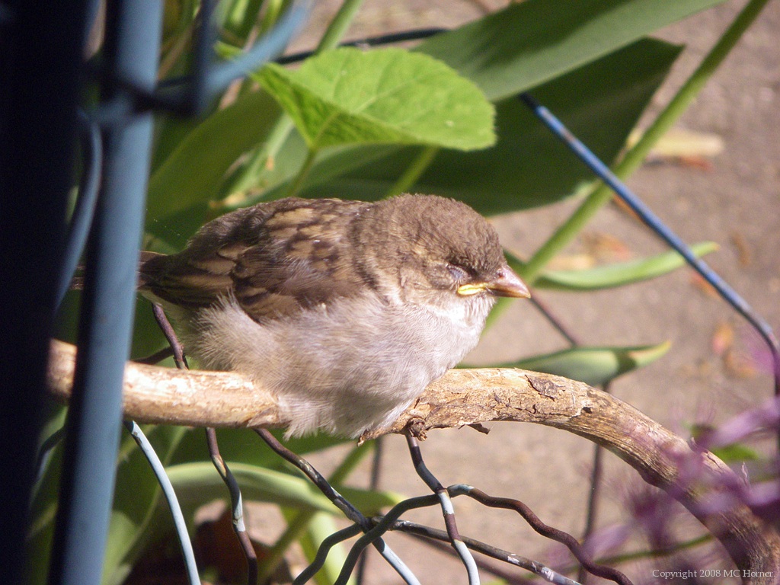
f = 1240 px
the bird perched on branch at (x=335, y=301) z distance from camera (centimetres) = 29
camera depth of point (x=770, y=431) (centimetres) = 20
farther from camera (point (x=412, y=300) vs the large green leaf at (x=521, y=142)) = large green leaf at (x=521, y=142)
